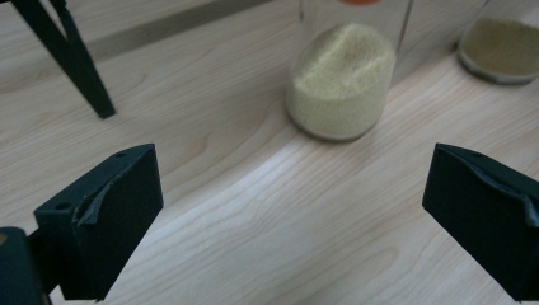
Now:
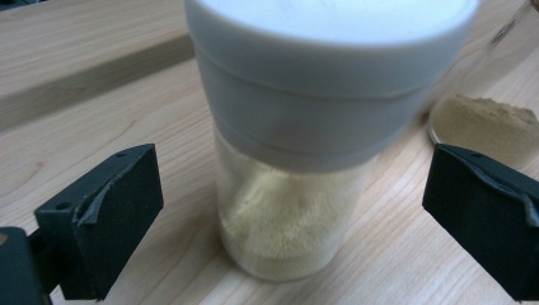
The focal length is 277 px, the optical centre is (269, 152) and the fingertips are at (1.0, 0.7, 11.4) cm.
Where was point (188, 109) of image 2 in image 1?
[253, 41]
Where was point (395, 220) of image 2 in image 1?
[426, 113]
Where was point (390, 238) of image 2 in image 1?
[421, 124]
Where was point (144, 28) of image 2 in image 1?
out of view
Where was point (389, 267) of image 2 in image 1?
[419, 141]
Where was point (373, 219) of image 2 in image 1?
[406, 111]
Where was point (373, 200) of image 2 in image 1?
[407, 100]
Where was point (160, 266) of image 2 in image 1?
[241, 134]
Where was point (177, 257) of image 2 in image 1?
[254, 129]
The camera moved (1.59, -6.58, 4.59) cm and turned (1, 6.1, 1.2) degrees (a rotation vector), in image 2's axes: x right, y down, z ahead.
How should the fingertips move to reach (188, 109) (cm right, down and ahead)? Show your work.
Match in image 1: (253, 41)
Lens distortion: small
With the camera's turn undone = (253, 41) rotated by (-1, -6.1, -1.2) degrees = (221, 46)
Parallax in y = 46 - 109 = -63 px
Pixels from centre = 46 - 152 = -106 px
Depth = (focal length * move down - pixels from centre * move ahead) / parallax = (277 * (-6.58) - (-106) * 4.59) / (-63) = (-1822.66 - (-486.54)) / (-63) = -1336.12 / (-63) = 21.2 cm
Right of the camera = (x - centre x) * depth / focal length = (188 - 269) * 21.2 / 277 = -6.2 cm
Down from the camera = (y - centre y) * depth / focal length = (109 - 152) * 21.2 / 277 = -3.3 cm
From the fingertips = (right, down, depth) - fingertips = (-6.2, -3.3, 21.2) - (1.0, 0.7, 11.4) = (-7.2, -4.0, 9.8) cm
If I closed now, would that point be between the fingertips? no
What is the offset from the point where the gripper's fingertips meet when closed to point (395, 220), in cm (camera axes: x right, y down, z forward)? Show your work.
Match in image 1: (426, 113)
Lens distortion: small
With the camera's turn undone = (426, 113) rotated by (-1, -6.1, -1.2) degrees = (388, 117)
Parallax in y = 117 - 220 = -103 px
Pixels from centre = 117 - 152 = -35 px
Depth = (focal length * move down - pixels from centre * move ahead) / parallax = (277 * (-6.58) - (-35) * 4.59) / (-103) = (-1822.66 - (-160.65)) / (-103) = -1662.01 / (-103) = 16.1 cm
Right of the camera = (x - centre x) * depth / focal length = (395 - 269) * 16.1 / 277 = 7.3 cm
Down from the camera = (y - centre y) * depth / focal length = (220 - 152) * 16.1 / 277 = 4.0 cm
From the fingertips = (right, down, depth) - fingertips = (7.3, 4.0, 16.1) - (1.0, 0.7, 11.4) = (6.3, 3.3, 4.7) cm
If I closed now, would that point be between the fingertips? no
